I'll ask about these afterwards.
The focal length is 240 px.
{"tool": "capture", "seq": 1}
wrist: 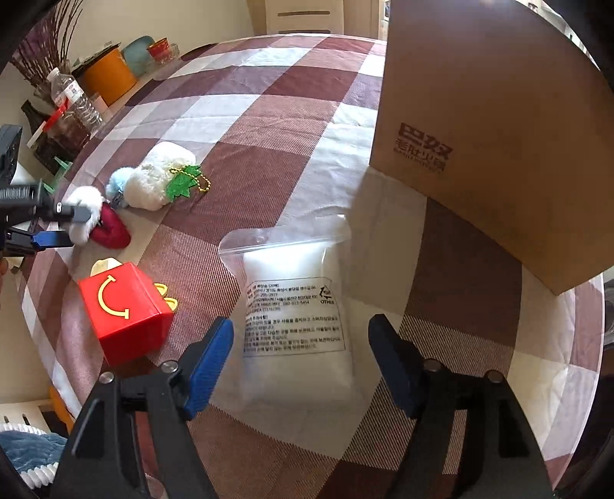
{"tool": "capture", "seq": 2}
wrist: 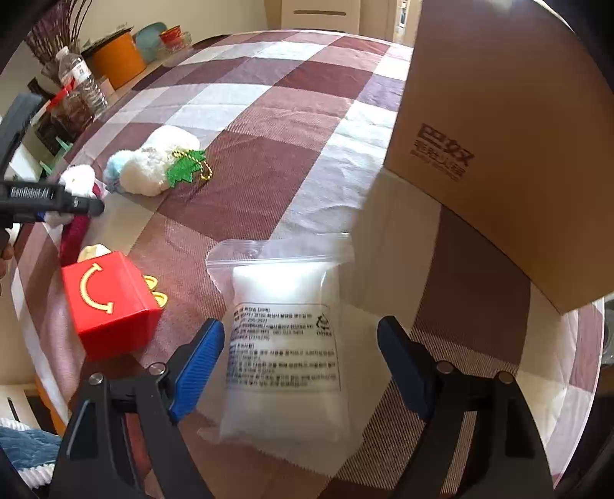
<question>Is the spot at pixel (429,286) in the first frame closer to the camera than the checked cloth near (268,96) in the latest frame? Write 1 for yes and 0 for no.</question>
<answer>1</answer>
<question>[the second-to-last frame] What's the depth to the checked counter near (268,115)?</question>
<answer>9 in</answer>
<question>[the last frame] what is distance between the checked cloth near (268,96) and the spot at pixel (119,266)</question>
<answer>9 in</answer>
